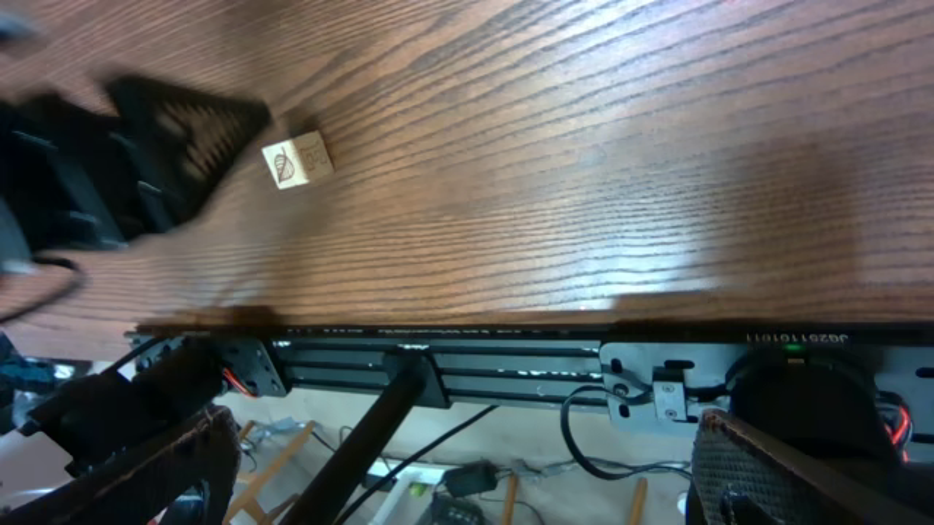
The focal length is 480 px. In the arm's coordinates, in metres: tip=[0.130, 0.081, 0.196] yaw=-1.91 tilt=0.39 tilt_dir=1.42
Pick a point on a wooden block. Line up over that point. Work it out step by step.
Wooden block: at (296, 158)
Where the gripper would land: (606, 157)
Gap right in the picture ~ -0.198 m
Gap up in the picture ~ -0.017 m
Picture right, in the arm's axes = (cos(yaw), sin(yaw)) = (cos(-1.91), sin(-1.91)) = (-0.333, -0.943)
Picture up, in the arm's axes = (-sin(yaw), cos(yaw)) = (0.943, -0.333)
Move = gap right * picture right + gap up * picture up = -0.198 * (-0.333, -0.943) + (-0.017) * (0.943, -0.333) = (0.050, 0.192) m
Target = tip + move = (0.130, 0.081) + (0.050, 0.192) = (0.180, 0.273) m
Distance to move = sqrt(0.050**2 + 0.192**2) = 0.198 m
Already lined up (within 0.02 m)? 0.198 >= 0.02, so no
